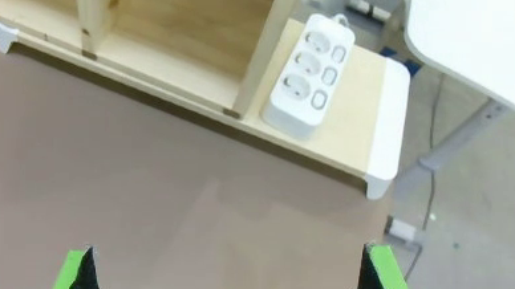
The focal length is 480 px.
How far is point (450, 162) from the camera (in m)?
1.803
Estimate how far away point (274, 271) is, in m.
0.551
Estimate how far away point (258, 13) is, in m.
0.635
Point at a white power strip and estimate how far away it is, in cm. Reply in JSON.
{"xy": [303, 93], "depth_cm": 57.0}
